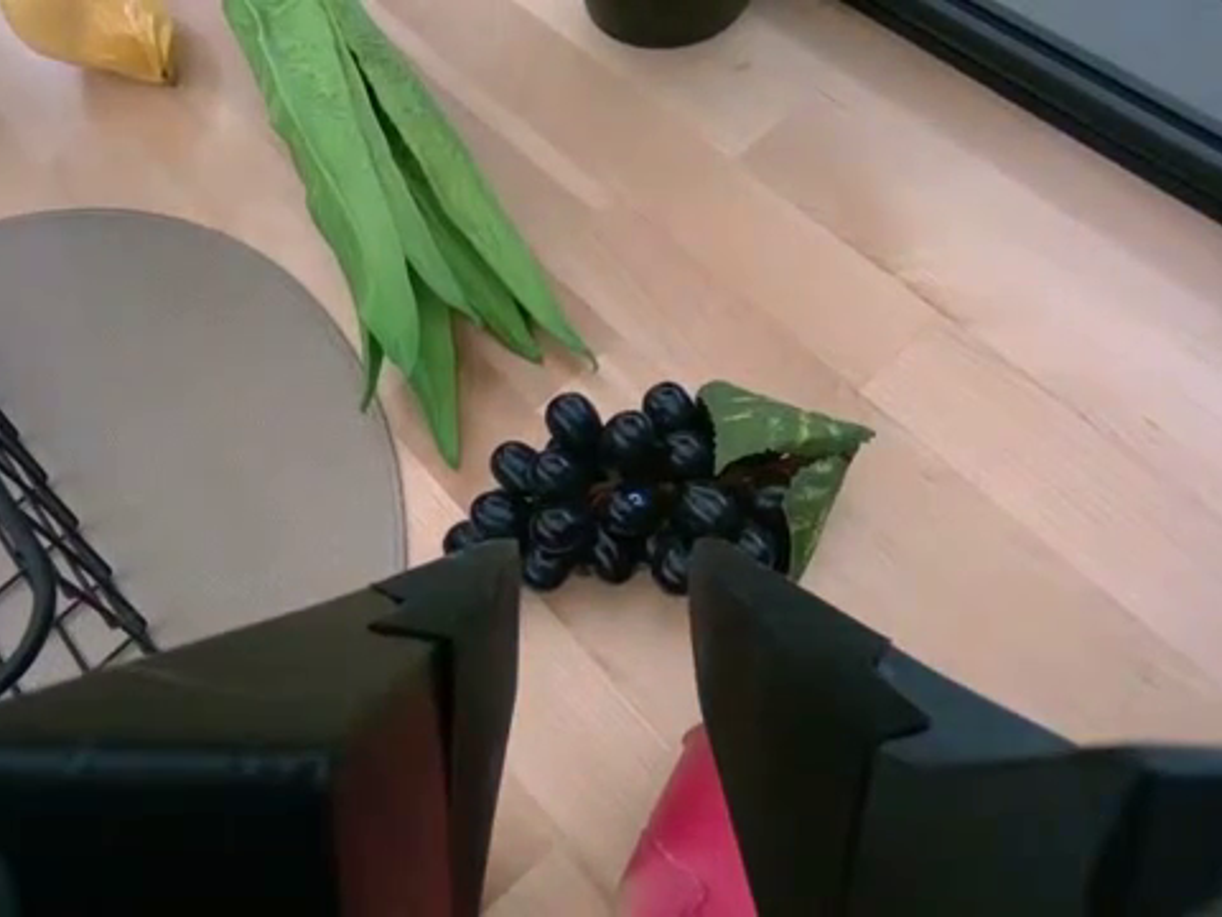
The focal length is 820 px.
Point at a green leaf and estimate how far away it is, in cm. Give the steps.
Pixel: (319, 75)
Edge pixels: (305, 193), (373, 163)
Span in pixels = sqrt((373 - 305)**2 + (193 - 163)**2) = 74 px
Actual span ~ 3.1 cm
Distance = focal length * actual span / span in pixels = 820 * 3.1 / 74 = 34.4 cm
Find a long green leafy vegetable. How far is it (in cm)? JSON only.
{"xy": [434, 253], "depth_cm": 31.9}
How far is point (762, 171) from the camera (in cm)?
36.5
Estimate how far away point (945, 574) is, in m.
0.29
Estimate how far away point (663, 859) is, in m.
0.21
